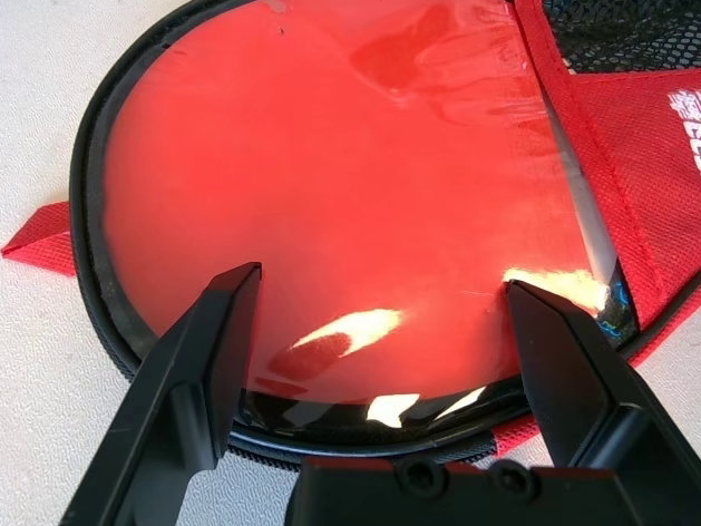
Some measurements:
### between the point at [313, 407] and the point at [414, 122] which is further from camera
Tell me briefly.
The point at [414, 122] lies farther out.

### What's the length of the vector from the point at [447, 101] to the point at [622, 200] (centimetres)? Tell me briefly.
That's roughly 6.6 centimetres.

### Which of the two, the point at [447, 101] or the point at [626, 457], is further from the camera? Tell me briefly.
Looks like the point at [447, 101].

